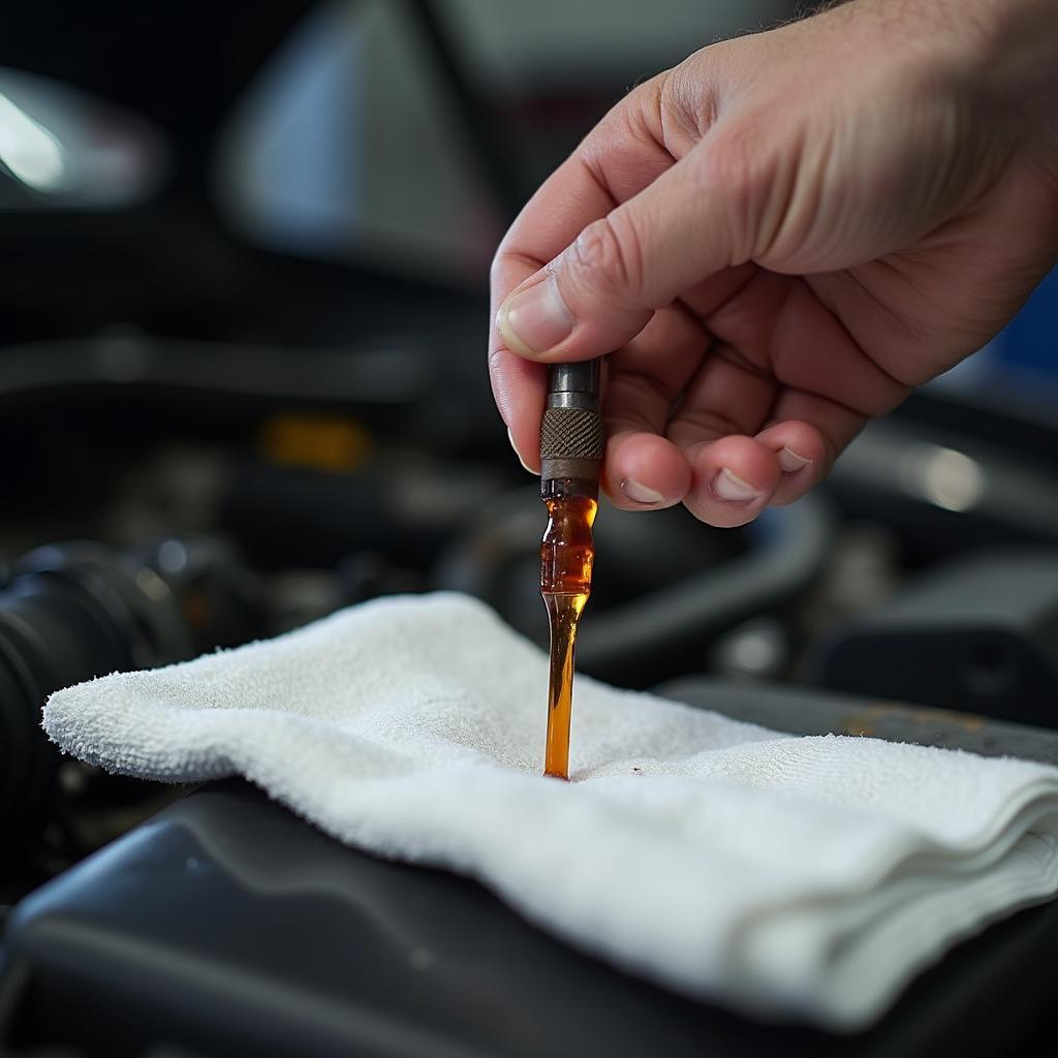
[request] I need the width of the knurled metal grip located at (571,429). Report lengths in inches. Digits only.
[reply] 0.6
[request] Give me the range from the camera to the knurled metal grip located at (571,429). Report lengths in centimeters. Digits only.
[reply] 43.8
